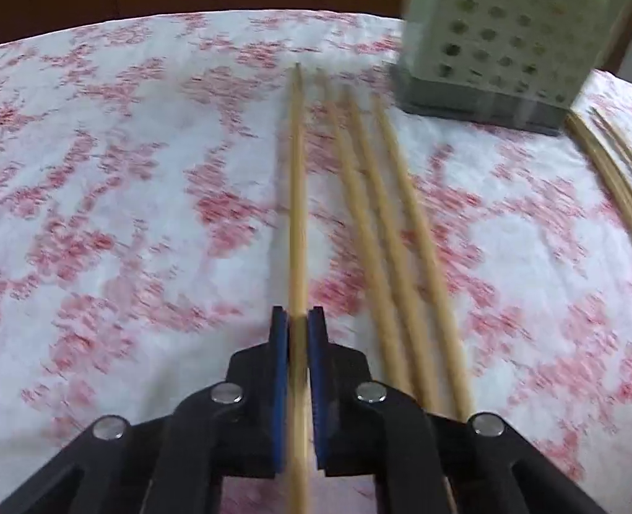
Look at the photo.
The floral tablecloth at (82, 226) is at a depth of 0.14 m.
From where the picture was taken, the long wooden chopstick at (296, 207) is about 0.16 m away.
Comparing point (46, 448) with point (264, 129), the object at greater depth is point (264, 129).
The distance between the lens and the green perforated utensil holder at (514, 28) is 0.16 m.
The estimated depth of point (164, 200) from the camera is 0.15 m.
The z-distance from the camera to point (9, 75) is 0.21 m.
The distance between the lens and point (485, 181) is 0.18 m.
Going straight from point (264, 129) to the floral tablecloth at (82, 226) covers 0.10 m.
